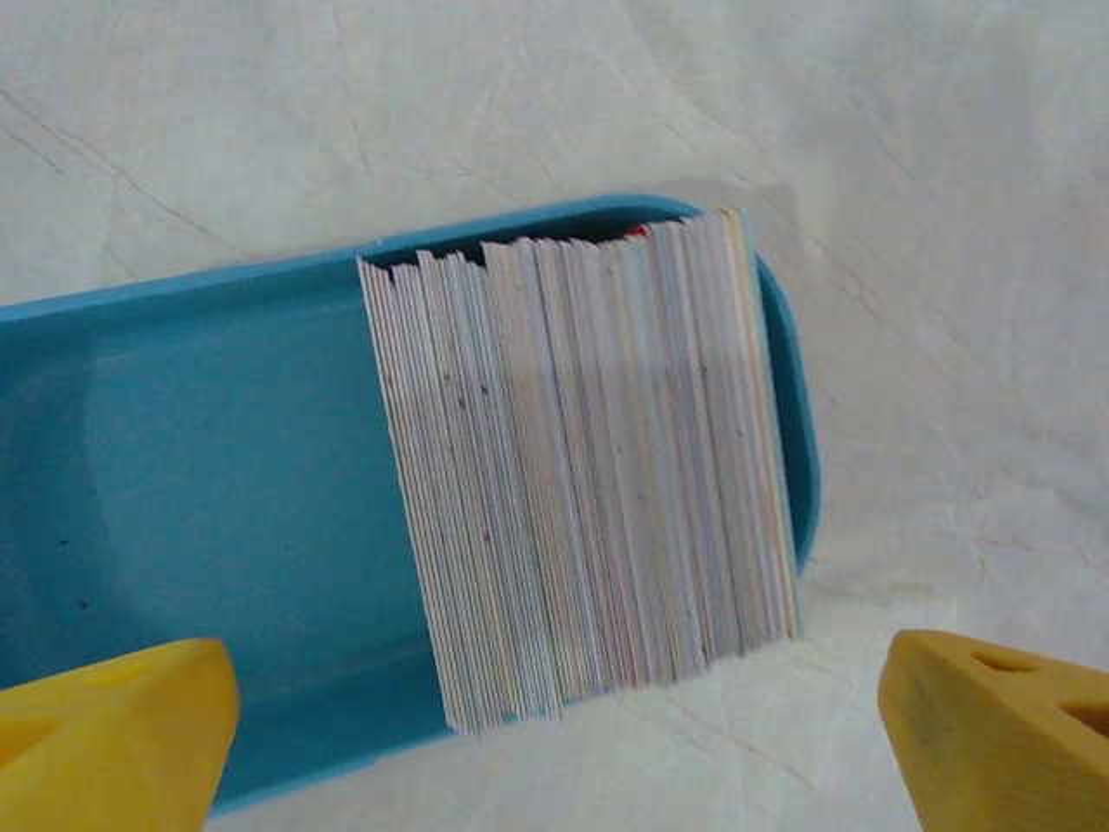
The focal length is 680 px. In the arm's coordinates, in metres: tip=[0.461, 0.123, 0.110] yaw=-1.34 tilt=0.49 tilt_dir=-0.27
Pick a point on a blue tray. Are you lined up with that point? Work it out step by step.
Blue tray: pixel (198, 477)
Going straight down, the gripper lands at: (515, 611)
Gap right in the image: about -0.065 m
Gap up in the image: about 0.020 m
Image right, in the arm's axes = (cos(yaw), sin(yaw)) = (cos(-1.34), sin(-1.34)) = (0.229, -0.973)
Image up, in the arm's axes = (-sin(yaw), cos(yaw)) = (0.973, 0.229)
Move = gap right * image right + gap up * image up = -0.065 * (0.229, -0.973) + 0.020 * (0.973, 0.229) = (0.005, 0.068) m
Target = tip + move = (0.461, 0.123) + (0.005, 0.068) = (0.466, 0.191) m
Distance to move = sqrt(0.005^2 + 0.068^2) = 0.068 m
Lined up (within 0.02 m)? 0.068 >= 0.02, so no
